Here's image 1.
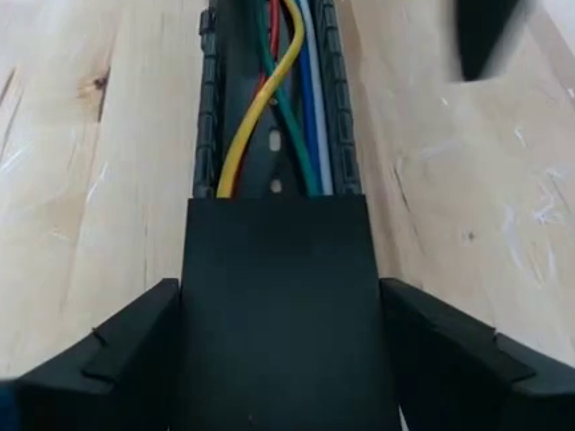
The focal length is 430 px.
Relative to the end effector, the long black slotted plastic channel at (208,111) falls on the left.
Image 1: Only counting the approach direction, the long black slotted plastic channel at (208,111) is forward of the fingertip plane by 4.9 centimetres.
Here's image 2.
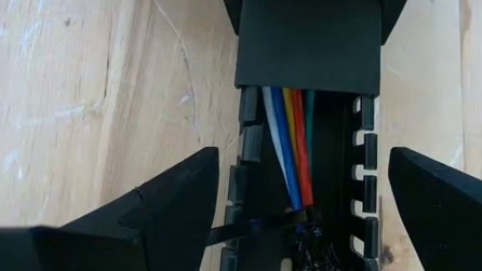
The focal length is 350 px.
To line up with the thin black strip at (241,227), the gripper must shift left.
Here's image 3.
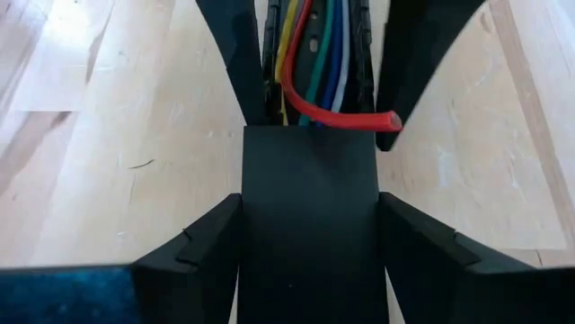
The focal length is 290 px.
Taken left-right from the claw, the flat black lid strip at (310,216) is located 0.2 centimetres left.
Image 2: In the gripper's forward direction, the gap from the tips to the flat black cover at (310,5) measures 3.5 centimetres.
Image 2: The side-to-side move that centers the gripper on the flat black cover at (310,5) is 0.6 centimetres right.
